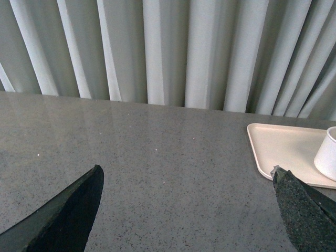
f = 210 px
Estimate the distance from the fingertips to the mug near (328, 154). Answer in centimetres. 43.4
